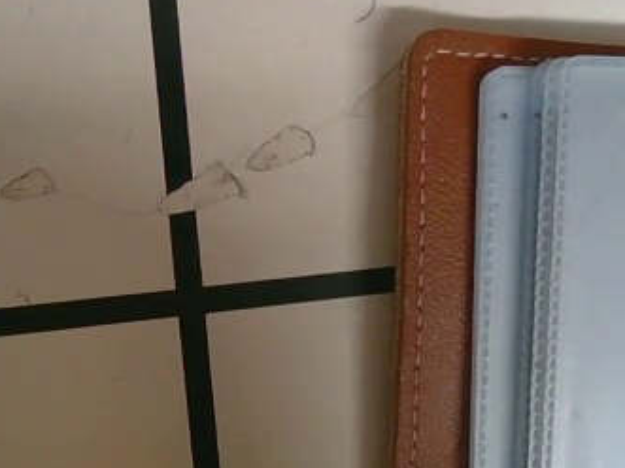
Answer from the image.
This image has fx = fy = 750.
Guess how far the spot at 569,155 is from the lens. Use meters. A rough figure will do.
0.11
Please give distance of the spot at 425,183 from the spot at 456,114. Use meters. A rough figure will do.
0.01
From the camera, how far is the spot at 456,114 (meters)? A rough figure will do.
0.11
is the spot at 29,66 closer than 0.2 m to the camera
yes
What depth does the camera see the spot at 435,151 at (meters)? A rough figure will do.
0.11
